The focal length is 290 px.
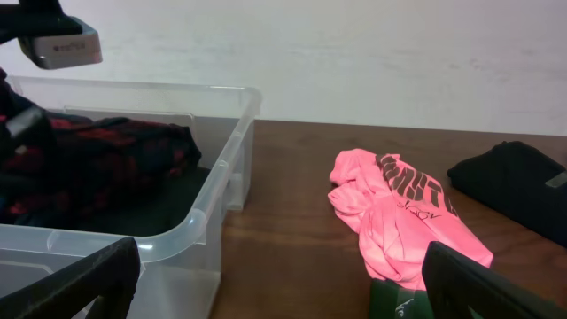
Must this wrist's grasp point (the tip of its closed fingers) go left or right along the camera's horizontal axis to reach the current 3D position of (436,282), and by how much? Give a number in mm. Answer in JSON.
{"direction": "right", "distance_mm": 49}

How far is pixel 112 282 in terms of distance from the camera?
0.08 m

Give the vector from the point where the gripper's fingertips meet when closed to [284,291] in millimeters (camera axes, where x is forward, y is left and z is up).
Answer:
(179, -4, -92)

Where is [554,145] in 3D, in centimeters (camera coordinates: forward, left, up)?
(54.9, -52.7, 2.4)

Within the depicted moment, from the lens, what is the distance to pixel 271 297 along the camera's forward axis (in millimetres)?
268

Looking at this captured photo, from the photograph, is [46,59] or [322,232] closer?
[46,59]

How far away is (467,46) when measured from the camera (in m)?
0.52

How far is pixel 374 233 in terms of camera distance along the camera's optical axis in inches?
11.67

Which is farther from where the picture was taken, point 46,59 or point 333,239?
point 333,239

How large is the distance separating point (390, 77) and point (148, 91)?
436 millimetres

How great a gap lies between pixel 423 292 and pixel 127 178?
11.33 inches

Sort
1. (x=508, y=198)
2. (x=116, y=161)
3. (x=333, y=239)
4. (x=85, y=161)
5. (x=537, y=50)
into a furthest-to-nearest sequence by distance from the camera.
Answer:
(x=537, y=50) > (x=508, y=198) > (x=333, y=239) > (x=116, y=161) > (x=85, y=161)

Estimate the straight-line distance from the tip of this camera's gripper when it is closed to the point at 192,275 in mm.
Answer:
133

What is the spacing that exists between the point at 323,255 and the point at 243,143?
0.493 feet

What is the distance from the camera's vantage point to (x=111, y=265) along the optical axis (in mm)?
78

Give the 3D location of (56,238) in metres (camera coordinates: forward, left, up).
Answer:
(0.150, 0.118, -0.042)

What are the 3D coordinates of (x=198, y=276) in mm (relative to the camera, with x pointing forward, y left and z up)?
(214, 62, -88)

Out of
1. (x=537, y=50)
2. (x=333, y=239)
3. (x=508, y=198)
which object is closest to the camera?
(x=333, y=239)

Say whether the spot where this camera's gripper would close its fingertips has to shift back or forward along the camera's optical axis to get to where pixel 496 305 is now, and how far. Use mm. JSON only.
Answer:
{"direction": "back", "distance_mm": 28}

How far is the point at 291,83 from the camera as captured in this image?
22.95 inches

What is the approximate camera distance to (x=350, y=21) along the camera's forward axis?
51.8 cm

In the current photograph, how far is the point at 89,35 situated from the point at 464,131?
2.146 ft

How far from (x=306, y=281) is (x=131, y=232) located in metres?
0.17

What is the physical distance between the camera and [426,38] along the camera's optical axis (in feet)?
1.71

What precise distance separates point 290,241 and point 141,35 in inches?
19.61

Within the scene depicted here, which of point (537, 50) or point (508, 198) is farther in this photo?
point (537, 50)

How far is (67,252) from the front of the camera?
14.5 cm
